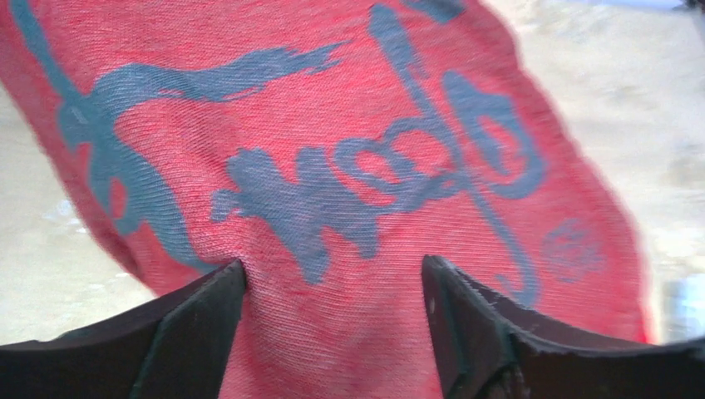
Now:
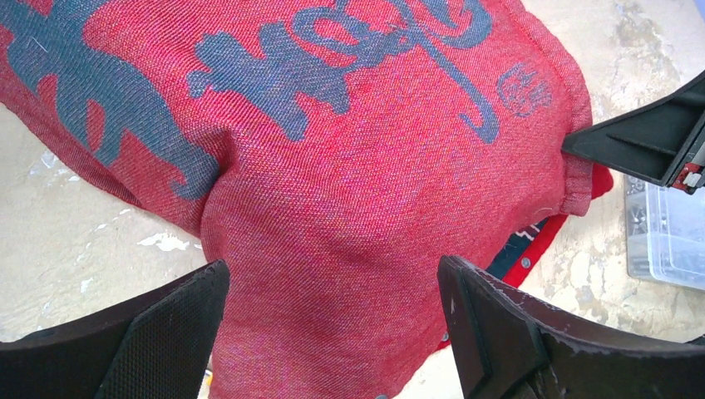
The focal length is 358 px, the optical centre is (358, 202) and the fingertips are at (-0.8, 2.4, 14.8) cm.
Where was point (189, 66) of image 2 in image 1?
[217, 182]
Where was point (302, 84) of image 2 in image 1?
[331, 218]
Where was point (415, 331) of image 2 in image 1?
out of view
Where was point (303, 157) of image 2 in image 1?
[316, 306]
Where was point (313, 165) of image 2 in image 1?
[326, 316]
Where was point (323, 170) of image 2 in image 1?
[335, 325]
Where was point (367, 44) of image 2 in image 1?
[408, 186]
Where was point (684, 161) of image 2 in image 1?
out of view
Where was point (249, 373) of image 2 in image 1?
out of view
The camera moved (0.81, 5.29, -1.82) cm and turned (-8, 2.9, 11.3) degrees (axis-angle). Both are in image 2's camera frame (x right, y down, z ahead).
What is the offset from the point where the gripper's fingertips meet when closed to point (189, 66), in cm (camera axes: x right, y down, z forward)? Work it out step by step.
Match in image 1: (217, 182)
Lens distortion: small
With the camera's turn undone = (217, 182) rotated by (8, -2.9, -11.3) degrees = (188, 162)
Disparity in y = 162 - 66 = 96 px
Pixels from centre = 162 - 202 = -40 px
Depth = (focal length * move down - pixels from centre * move ahead) / disparity = (358 * 5.29 - (-40) * (-1.82)) / 96 = (1893.82 - 72.8) / 96 = 1821.02 / 96 = 19.0 cm
Right of the camera = (x - centre x) * depth / focal length = (189 - 358) * 19.0 / 358 = -9.0 cm
Down from the camera = (y - centre y) * depth / focal length = (66 - 202) * 19.0 / 358 = -7.2 cm
From the fingertips = (right, down, depth) - fingertips = (-9.0, -7.2, 19.0) - (-0.8, 2.4, 14.8) = (-8.2, -9.6, 4.2) cm
Would closing now pinch that exact spot? no
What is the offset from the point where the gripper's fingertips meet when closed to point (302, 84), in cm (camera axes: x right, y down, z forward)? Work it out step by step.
Match in image 1: (331, 218)
Lens distortion: small
With the camera's turn undone = (331, 218) rotated by (8, -2.9, -11.3) degrees = (311, 175)
Disparity in y = 175 - 84 = 91 px
Pixels from centre = 175 - 202 = -27 px
Depth = (focal length * move down - pixels from centre * move ahead) / disparity = (358 * 5.29 - (-27) * (-1.82)) / 91 = (1893.82 - 49.14) / 91 = 1844.68 / 91 = 20.3 cm
Right of the camera = (x - centre x) * depth / focal length = (302 - 358) * 20.3 / 358 = -3.2 cm
Down from the camera = (y - centre y) * depth / focal length = (84 - 202) * 20.3 / 358 = -6.7 cm
From the fingertips = (right, down, depth) - fingertips = (-3.2, -6.7, 20.3) - (-0.8, 2.4, 14.8) = (-2.4, -9.1, 5.5) cm
Would closing now pinch that exact spot? no
